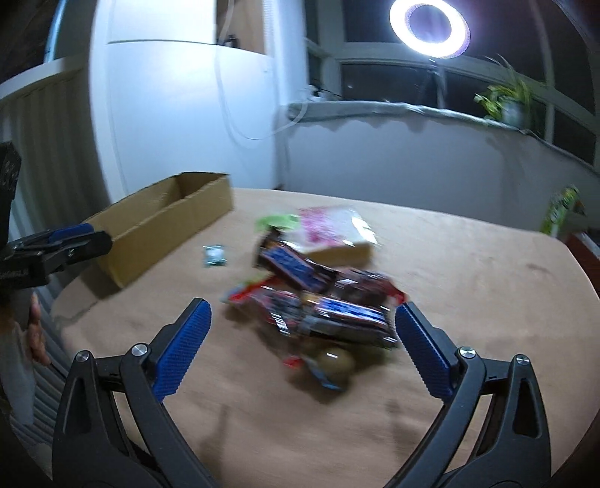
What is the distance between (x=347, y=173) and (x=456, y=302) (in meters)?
0.67

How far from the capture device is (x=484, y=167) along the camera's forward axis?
56.2 cm

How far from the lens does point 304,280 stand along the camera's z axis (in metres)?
0.19

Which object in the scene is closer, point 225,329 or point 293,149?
point 225,329

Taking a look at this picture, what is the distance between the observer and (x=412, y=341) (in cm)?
8.4

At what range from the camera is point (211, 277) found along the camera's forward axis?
0.793ft

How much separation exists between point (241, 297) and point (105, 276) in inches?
9.45

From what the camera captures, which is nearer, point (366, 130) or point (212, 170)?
point (212, 170)

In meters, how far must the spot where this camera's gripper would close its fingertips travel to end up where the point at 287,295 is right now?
0.05

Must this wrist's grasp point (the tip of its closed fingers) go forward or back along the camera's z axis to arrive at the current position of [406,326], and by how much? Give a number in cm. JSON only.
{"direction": "back", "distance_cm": 3.8}

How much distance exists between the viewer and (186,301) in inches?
8.18

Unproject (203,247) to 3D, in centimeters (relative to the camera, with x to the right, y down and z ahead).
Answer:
(-13.2, 1.4, 29.5)

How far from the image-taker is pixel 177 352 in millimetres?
70

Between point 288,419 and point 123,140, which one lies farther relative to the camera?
point 123,140

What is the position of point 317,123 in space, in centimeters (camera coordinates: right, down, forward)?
(5.9, -40.3, 74.7)

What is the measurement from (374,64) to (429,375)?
161.8 cm

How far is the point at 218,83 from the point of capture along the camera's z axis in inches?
19.27

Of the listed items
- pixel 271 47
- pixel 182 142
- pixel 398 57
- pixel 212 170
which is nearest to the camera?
pixel 182 142

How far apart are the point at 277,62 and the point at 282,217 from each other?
0.77 metres

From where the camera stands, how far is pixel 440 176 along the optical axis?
64.9 cm

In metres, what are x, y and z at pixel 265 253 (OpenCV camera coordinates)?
(-0.032, 0.014, 0.202)

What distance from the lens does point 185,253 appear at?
28.3cm

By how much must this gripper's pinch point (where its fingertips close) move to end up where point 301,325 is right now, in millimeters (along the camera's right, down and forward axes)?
(-1, 17, 4)

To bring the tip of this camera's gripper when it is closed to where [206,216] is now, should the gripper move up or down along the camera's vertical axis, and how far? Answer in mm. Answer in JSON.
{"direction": "up", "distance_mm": 70}

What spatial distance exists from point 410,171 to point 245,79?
0.61 metres

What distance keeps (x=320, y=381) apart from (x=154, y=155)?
0.49 metres

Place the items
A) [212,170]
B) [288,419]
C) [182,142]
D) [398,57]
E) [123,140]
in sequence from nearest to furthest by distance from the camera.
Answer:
1. [288,419]
2. [123,140]
3. [182,142]
4. [212,170]
5. [398,57]
